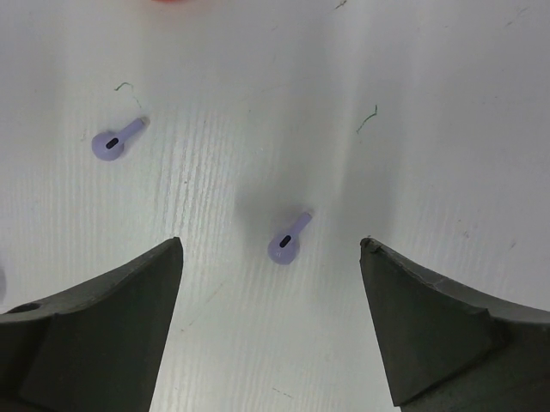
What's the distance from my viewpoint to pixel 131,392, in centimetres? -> 10 centimetres
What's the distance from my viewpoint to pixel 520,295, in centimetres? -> 19 centimetres
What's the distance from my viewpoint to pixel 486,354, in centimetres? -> 6 centimetres
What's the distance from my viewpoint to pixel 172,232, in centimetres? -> 20 centimetres
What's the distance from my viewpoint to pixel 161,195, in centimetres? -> 20 centimetres
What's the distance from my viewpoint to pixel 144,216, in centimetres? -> 20 centimetres
